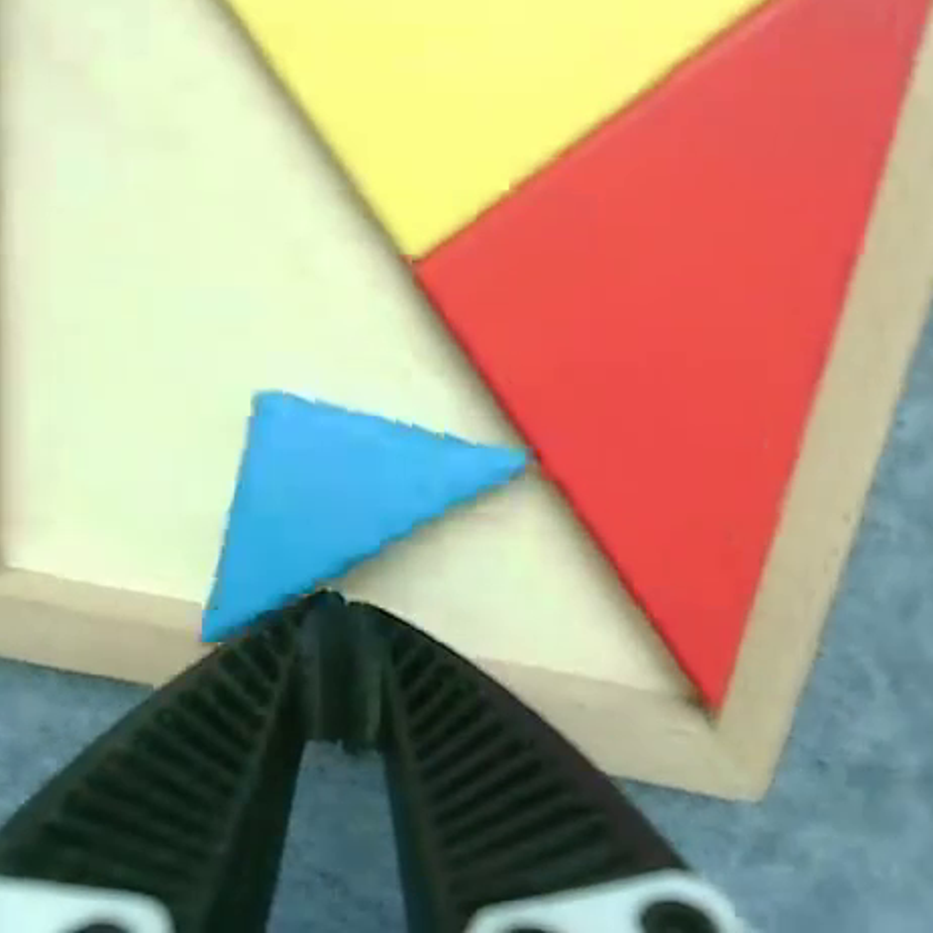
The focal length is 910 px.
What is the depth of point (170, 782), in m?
0.089
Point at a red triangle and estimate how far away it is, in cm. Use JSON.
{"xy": [643, 301], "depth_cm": 10.7}
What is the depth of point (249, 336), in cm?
11.9
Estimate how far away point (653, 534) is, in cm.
11.6
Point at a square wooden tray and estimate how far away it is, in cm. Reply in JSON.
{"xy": [108, 186], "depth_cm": 11.3}
